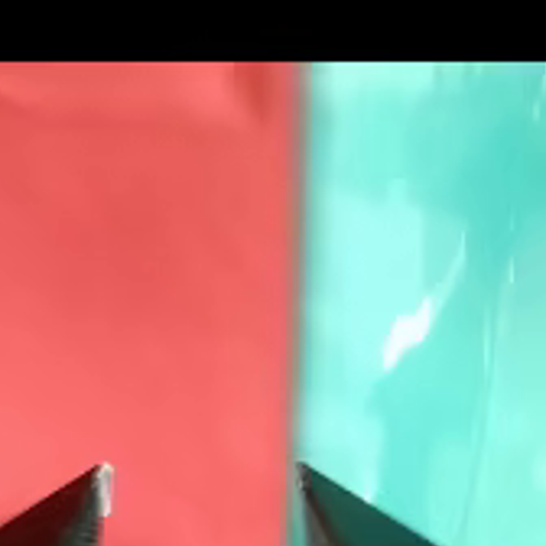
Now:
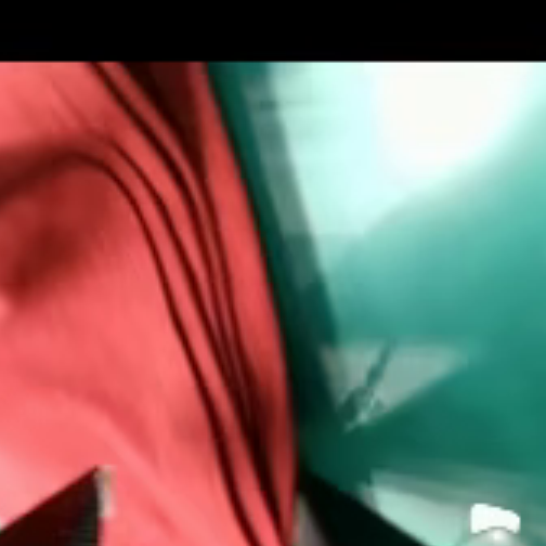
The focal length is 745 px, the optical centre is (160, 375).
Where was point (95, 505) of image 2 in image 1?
on the gripper
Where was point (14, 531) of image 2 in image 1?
on the gripper
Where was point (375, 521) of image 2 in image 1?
on the gripper
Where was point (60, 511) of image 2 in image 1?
on the gripper
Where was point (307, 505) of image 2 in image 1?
on the gripper
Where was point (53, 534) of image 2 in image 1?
on the gripper
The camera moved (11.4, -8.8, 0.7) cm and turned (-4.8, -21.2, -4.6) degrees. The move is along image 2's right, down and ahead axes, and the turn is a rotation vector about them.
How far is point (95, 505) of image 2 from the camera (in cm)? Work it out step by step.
Same point in image 1: it moves with the camera, so can't triangulate
Depth by eye ~ 14.7 cm
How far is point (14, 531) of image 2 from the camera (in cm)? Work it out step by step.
Same point in image 1: it moves with the camera, so can't triangulate
Depth by eye ~ 13.0 cm
